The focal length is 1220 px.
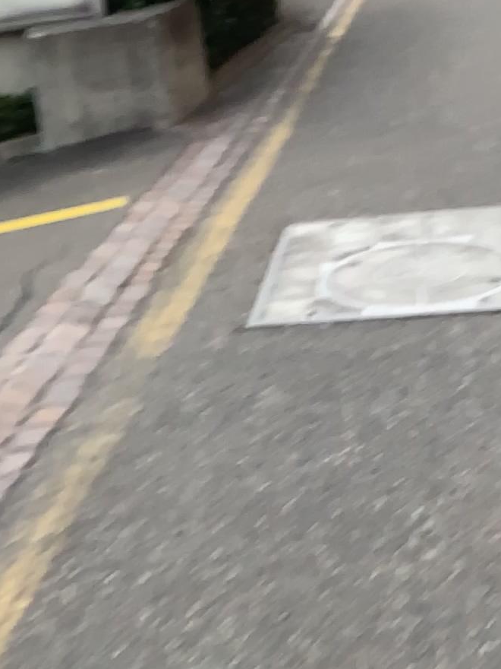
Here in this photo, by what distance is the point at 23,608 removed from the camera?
102 inches

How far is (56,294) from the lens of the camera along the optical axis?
4350 mm

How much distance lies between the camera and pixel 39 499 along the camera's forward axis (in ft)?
9.86

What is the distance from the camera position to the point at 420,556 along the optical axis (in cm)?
255

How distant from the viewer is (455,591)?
2.42 metres

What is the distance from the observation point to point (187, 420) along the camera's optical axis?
331 centimetres

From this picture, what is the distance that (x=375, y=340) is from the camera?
3.62 metres

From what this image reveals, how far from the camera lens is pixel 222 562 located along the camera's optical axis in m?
2.65

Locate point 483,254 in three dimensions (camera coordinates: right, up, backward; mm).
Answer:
(797, 270, -4141)

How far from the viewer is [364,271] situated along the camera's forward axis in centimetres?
413
